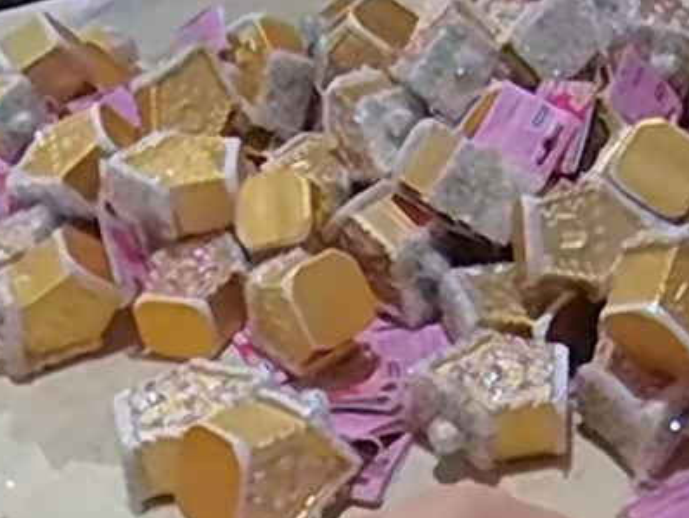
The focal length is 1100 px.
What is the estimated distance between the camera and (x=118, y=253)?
68.2 centimetres

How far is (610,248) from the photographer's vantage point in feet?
1.929

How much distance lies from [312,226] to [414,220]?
69 millimetres

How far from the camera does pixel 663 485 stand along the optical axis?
553mm

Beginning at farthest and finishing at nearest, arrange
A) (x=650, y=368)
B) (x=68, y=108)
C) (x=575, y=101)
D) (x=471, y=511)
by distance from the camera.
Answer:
(x=68, y=108) > (x=575, y=101) > (x=650, y=368) > (x=471, y=511)

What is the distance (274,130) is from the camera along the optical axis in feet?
2.576

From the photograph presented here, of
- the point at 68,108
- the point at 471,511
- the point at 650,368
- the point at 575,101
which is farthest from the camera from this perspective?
the point at 68,108

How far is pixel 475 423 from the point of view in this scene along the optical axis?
1.843 feet

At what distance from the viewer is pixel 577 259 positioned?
587 millimetres

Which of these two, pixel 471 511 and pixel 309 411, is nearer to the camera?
pixel 471 511

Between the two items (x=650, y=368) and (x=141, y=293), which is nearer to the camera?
(x=650, y=368)

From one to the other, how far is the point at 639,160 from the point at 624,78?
0.089 m

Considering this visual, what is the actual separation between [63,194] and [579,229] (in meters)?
0.356

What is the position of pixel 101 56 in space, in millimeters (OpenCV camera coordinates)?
(-199, -168, 932)

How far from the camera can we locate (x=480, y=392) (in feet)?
1.856

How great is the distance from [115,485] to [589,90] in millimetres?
356

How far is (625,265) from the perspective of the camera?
1.834 feet

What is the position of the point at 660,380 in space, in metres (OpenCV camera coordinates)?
(0.163, 0.063, 0.555)

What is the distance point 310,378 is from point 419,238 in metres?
0.104

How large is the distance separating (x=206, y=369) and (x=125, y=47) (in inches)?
17.61

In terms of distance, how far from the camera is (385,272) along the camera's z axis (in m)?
0.661

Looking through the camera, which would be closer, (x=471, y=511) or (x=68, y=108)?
(x=471, y=511)

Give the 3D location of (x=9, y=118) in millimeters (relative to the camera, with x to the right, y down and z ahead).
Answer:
(-231, -99, 801)
